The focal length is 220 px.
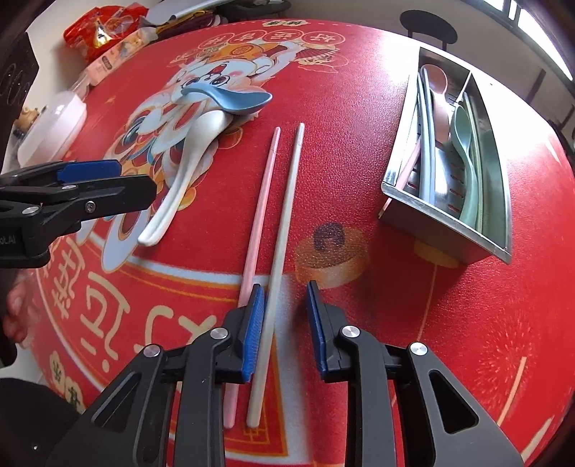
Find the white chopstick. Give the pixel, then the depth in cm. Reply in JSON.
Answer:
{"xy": [279, 259], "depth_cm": 13.7}

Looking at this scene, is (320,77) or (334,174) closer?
(334,174)

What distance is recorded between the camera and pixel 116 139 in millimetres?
218

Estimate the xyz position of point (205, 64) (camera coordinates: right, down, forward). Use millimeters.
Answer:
(-123, -275, 254)

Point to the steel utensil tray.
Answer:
[395, 187]

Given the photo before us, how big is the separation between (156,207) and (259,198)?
91mm

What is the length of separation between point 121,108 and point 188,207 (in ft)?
0.977

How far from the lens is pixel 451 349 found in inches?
4.04

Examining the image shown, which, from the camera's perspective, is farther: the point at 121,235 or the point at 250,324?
the point at 121,235

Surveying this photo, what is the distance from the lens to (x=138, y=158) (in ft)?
0.632

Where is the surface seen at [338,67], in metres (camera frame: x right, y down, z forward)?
(0.068, -0.213, 0.209)

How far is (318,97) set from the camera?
0.188 meters

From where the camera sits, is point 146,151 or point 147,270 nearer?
point 147,270

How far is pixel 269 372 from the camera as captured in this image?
0.379ft

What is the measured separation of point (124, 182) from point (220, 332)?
0.274 feet

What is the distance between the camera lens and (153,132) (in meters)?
0.205

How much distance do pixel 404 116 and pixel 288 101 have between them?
119 mm

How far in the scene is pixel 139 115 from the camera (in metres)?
0.229

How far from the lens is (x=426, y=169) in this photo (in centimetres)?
13.3
